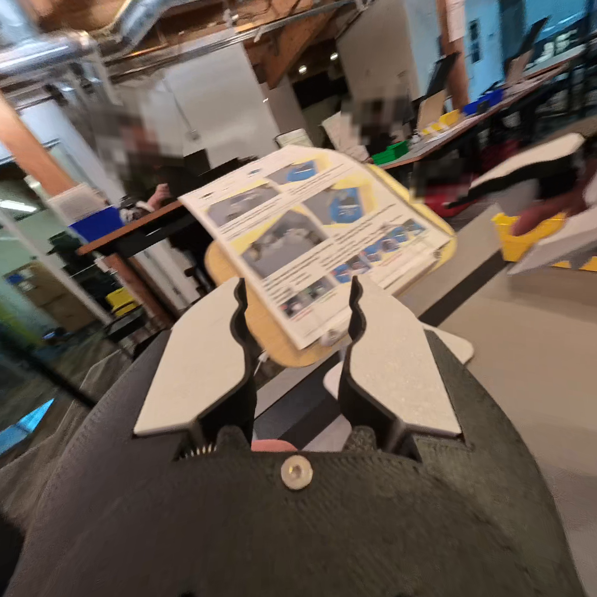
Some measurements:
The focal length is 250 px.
Seen from the camera, the spot at <28, 520> lies at a depth of 157cm.
The distance between the lens and the spot at <409, 409> is 6cm.
Of the pair the spot at <187, 107> and the spot at <596, 535>, the one farther out is the spot at <187, 107>.
As for the spot at <559, 44> and the spot at <214, 196>, the farther away is the spot at <559, 44>.
The spot at <145, 230> lies at roughly 133cm from the camera.
